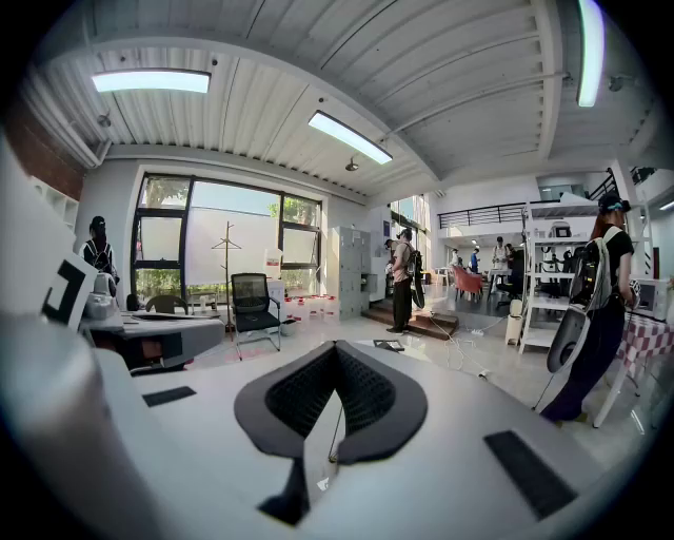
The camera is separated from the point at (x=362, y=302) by 331.3 cm.
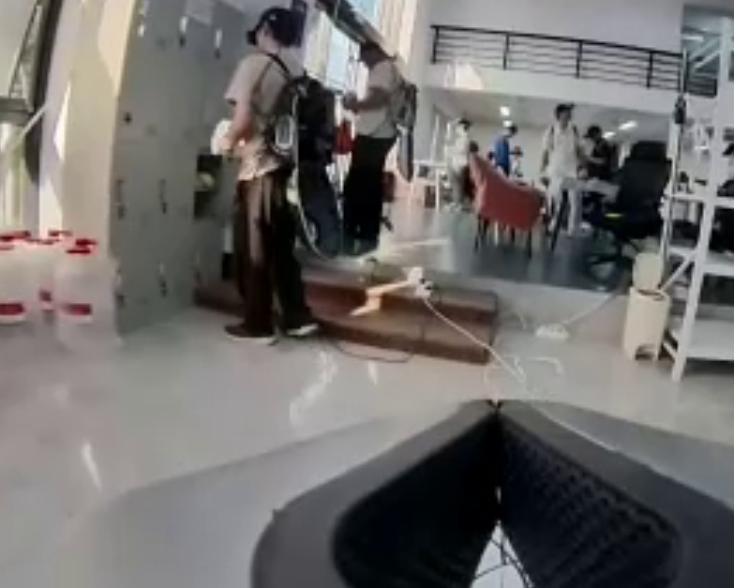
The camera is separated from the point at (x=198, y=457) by 143.9 cm.
